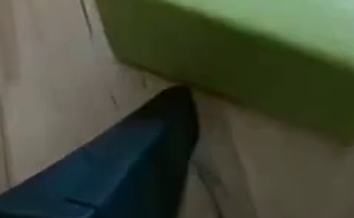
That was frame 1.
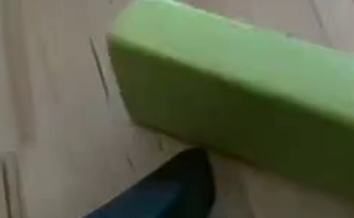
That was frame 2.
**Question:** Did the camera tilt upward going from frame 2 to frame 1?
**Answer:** no

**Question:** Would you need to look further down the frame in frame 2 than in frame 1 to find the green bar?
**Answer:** yes

